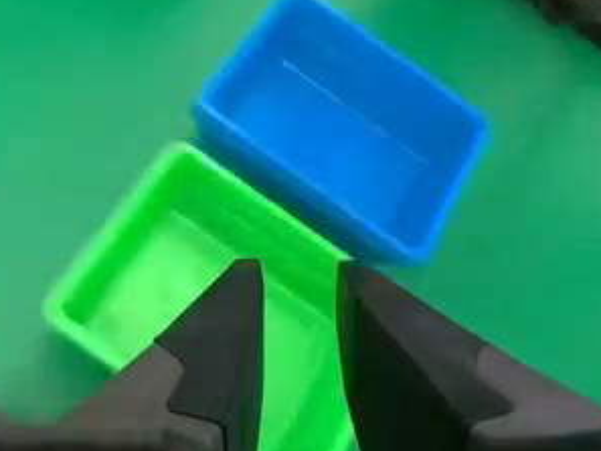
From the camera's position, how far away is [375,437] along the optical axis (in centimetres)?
8.8

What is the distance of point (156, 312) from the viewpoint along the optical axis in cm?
36.4

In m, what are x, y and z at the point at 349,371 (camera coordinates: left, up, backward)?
(-0.007, -0.021, -0.099)

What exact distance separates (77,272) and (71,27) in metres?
0.195

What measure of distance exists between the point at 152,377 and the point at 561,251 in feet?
1.539

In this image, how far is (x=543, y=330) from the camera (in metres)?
0.463

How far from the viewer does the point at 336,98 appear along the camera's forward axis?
44.9 cm

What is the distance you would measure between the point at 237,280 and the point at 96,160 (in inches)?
12.41

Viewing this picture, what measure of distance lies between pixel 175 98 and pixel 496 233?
0.797 ft

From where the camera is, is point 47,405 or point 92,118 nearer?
point 47,405

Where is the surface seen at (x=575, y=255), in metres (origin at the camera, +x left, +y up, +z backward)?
(-0.197, -0.021, -0.494)

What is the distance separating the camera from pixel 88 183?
382 mm

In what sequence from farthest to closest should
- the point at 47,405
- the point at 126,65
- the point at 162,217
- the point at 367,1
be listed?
the point at 367,1
the point at 126,65
the point at 162,217
the point at 47,405

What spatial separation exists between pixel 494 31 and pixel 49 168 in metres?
0.370

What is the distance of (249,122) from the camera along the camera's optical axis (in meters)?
0.422

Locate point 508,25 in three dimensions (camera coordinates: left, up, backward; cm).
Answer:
(-17.1, 16.6, -54.8)

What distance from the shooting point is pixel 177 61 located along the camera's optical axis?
0.431m

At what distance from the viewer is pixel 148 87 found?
416 millimetres

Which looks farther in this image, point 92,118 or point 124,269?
point 92,118

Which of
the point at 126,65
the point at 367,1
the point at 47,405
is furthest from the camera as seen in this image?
the point at 367,1

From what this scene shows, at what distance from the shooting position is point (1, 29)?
15.49 inches

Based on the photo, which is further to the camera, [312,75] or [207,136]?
[312,75]

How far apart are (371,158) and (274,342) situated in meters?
0.143
